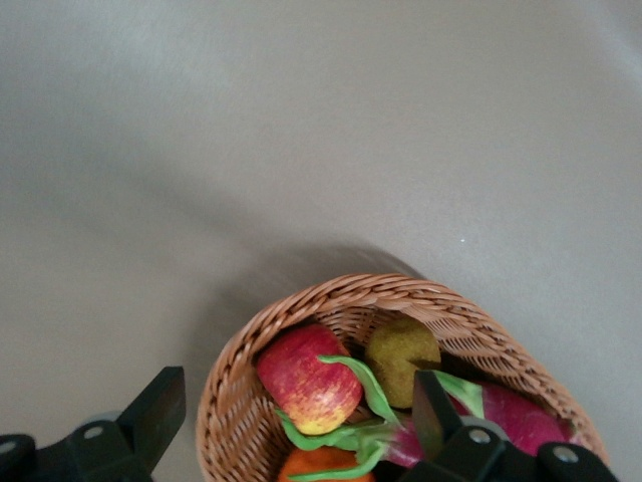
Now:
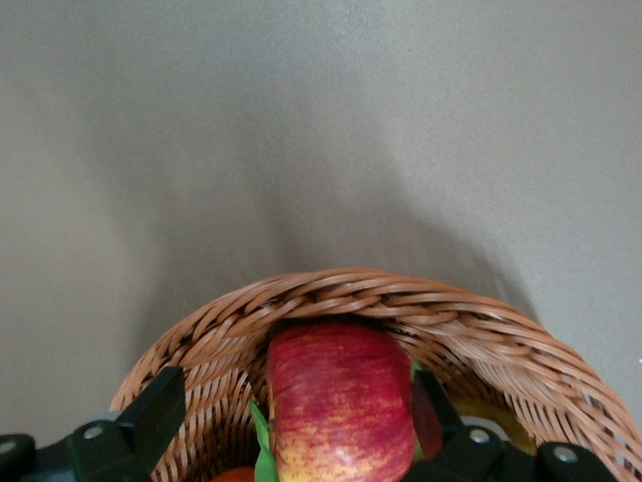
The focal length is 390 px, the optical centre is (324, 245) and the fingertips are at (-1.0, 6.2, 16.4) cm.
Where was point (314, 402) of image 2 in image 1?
[286, 382]
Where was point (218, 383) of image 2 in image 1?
[250, 412]
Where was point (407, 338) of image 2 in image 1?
[332, 316]
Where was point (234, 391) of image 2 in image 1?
[265, 411]
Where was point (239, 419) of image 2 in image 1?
[279, 425]
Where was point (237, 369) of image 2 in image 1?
[257, 398]
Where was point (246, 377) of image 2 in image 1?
[265, 399]
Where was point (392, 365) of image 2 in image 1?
[316, 339]
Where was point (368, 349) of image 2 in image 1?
[300, 340]
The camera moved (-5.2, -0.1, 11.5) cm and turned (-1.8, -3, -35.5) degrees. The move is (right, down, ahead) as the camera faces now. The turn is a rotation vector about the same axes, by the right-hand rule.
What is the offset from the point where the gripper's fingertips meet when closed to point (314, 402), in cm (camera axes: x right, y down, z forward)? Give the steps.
In image 1: (286, 382)
Lens distortion: small
Corrected for the turn = (286, 382) rotated by (1.8, 3, 35.5) degrees = (238, 328)
Disparity in x = 238 - 314 = -76 px
Pixels from centre = 238 - 324 = -86 px
Depth = (focal length · move right - pixels from centre · move ahead) / disparity = (390 · (-5.2) - (-86) · 11.5) / (-76) = (-2028 - (-989)) / (-76) = -1039 / (-76) = 13.7 cm
Right of the camera = (x - centre x) · depth / focal length = (314 - 324) · 13.7 / 390 = -0.4 cm
Down from the camera = (y - centre y) · depth / focal length = (402 - 245) · 13.7 / 390 = 5.5 cm
From the fingertips = (right, down, depth) - fingertips = (-0.4, 5.5, 13.7) - (-1.0, 6.2, 16.4) = (0.6, -0.7, -2.7) cm
Would closing now pinch that exact spot? maybe
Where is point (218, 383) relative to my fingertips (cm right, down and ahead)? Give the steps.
In image 1: (250, 412)
Lens distortion: small
Corrected for the turn = (250, 412) rotated by (1.8, 3, 35.5) degrees = (193, 330)
Disparity in y = 330 - 383 = -53 px
Pixels from centre = 330 - 245 = 85 px
Depth = (focal length · move down - pixels from centre · move ahead) / disparity = (390 · (-0.1) - 85 · 11.5) / (-53) = (-39 - 977.5) / (-53) = -1016.5 / (-53) = 19.2 cm
Right of the camera = (x - centre x) · depth / focal length = (218 - 324) · 19.2 / 390 = -5.2 cm
Down from the camera = (y - centre y) · depth / focal length = (383 - 245) · 19.2 / 390 = 6.8 cm
From the fingertips = (right, down, depth) - fingertips = (-5.2, 6.8, 19.2) - (-1.0, 6.2, 16.4) = (-4.2, 0.6, 2.8) cm
Would closing now pinch that exact spot? no
